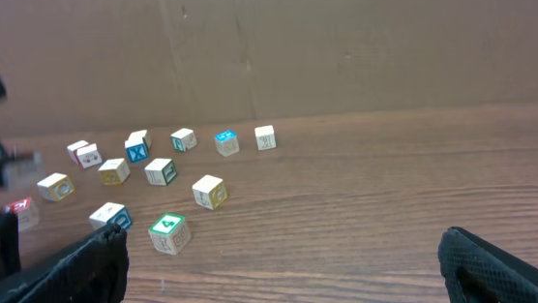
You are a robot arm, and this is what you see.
Q: Okay so which is closer to the fingers, the whitish cube at x=161, y=170 or the white teal-sided wooden cube at x=169, y=230? Answer in JSON.
A: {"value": "white teal-sided wooden cube"}
Q: Is the white block at x=210, y=192 inside 40 cm of the manipulator's finger tips? Answer in JSON.
A: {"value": true}
